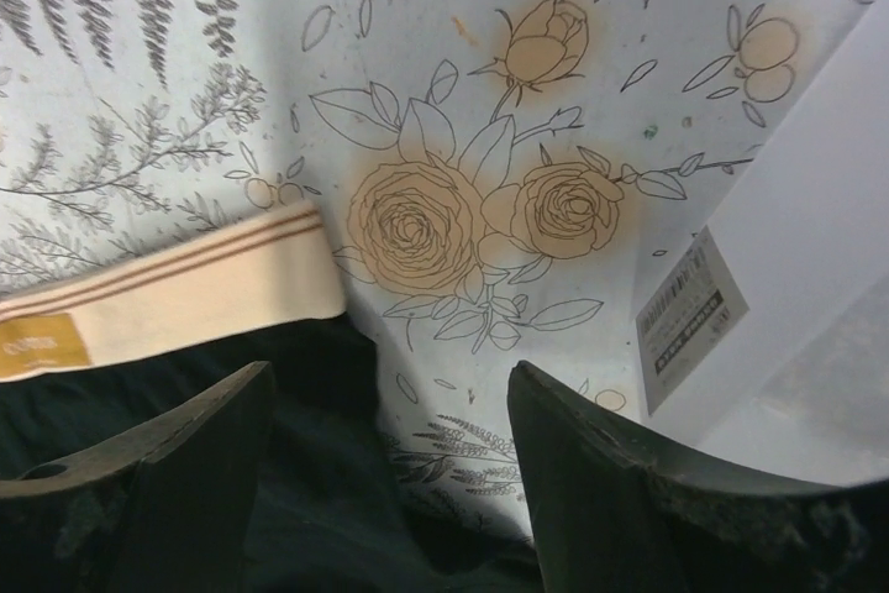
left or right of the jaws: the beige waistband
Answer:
left
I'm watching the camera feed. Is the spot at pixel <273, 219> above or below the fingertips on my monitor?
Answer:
above
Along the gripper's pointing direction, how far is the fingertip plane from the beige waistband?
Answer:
approximately 1.2 in
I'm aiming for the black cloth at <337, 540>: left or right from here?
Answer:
left
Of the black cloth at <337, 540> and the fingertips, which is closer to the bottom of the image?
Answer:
the black cloth at <337, 540>
